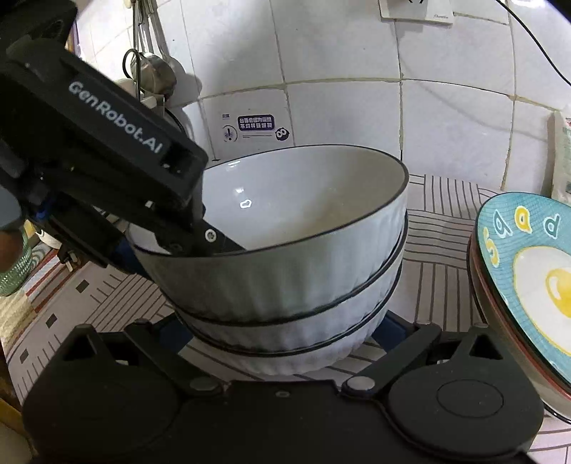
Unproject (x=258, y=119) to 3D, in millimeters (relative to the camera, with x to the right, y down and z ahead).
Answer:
(-31, -183, 363)

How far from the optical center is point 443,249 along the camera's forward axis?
0.195m

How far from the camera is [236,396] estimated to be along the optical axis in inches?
2.08

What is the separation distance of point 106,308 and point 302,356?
0.208 m

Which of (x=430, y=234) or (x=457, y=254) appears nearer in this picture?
(x=457, y=254)

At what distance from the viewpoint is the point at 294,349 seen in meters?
0.083

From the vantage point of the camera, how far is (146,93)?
0.331 m

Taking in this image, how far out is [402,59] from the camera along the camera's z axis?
0.752ft

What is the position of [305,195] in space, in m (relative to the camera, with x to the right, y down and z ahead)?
(0.014, -0.027, 0.148)

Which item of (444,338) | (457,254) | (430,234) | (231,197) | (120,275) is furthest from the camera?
(120,275)

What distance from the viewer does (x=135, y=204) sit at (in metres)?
0.087

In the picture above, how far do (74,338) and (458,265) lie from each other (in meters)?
0.239

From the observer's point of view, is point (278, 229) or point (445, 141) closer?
point (278, 229)

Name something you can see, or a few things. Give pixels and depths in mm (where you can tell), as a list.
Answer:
- blue fried-egg plate (528, 278)
- green basket (10, 274)
- tiled wall (340, 72): 274 mm

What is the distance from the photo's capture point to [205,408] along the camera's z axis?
0.157 feet

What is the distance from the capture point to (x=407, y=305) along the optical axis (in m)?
0.162

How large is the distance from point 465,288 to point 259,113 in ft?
1.115

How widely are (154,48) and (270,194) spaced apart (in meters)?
0.422
